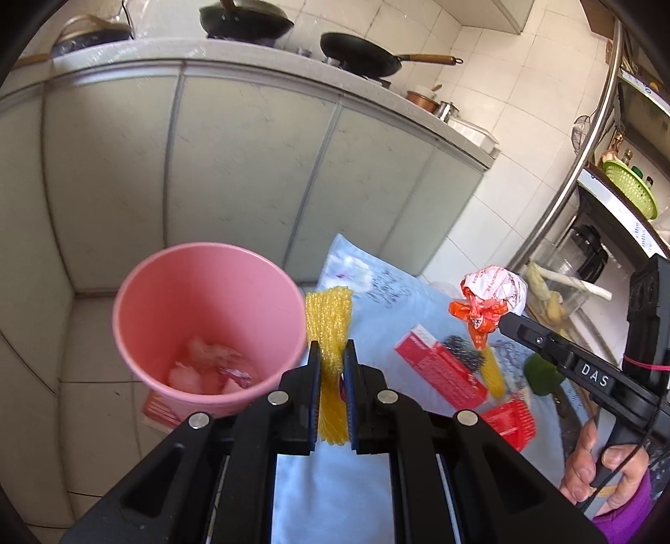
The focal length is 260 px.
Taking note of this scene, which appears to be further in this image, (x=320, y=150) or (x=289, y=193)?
(x=289, y=193)

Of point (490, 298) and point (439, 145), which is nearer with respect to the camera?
point (490, 298)

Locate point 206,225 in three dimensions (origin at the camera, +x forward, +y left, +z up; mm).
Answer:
(647, 353, 163)

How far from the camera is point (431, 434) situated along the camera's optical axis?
66 mm

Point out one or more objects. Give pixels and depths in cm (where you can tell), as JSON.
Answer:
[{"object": "yellow foam net sleeve", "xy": [329, 322]}, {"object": "pink bin", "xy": [210, 331], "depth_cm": 40.8}]

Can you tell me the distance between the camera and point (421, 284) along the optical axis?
0.432 meters

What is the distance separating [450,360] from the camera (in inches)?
11.25

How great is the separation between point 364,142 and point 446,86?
0.921m

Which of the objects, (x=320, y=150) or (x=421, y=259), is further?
(x=421, y=259)

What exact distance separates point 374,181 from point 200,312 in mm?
650

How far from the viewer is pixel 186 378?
1.148 ft

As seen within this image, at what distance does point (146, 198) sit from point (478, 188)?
1.253 metres

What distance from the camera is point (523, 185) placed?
2.597 feet

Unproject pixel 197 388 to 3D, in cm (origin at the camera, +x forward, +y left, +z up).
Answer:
(34.8, 21.6, -16.7)

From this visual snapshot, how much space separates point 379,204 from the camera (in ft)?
2.814

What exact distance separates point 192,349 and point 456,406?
1.361 feet

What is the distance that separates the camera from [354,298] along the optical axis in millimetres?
347

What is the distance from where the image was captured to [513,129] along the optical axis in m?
0.765
